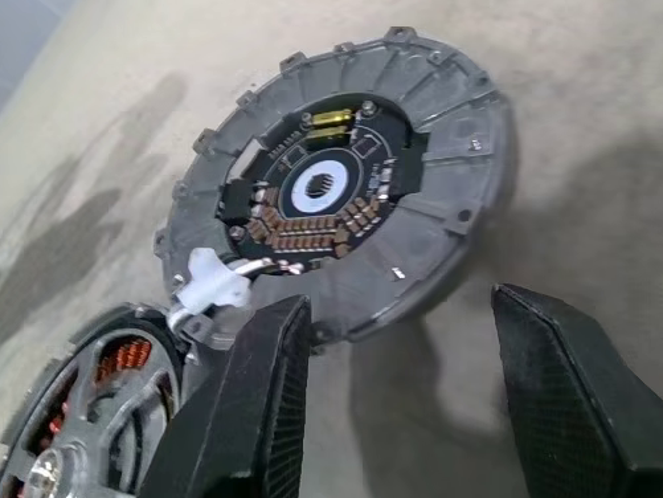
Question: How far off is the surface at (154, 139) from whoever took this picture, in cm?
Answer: 27.5 centimeters.

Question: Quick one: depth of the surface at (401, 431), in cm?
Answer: 10.8 centimeters.

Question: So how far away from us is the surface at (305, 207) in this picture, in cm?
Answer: 13.7 centimeters.

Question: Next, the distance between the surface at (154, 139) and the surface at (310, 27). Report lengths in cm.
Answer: 10.5 centimeters.

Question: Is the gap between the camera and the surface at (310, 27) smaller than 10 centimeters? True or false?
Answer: False.

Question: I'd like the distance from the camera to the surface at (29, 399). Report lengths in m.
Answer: 0.180 meters.

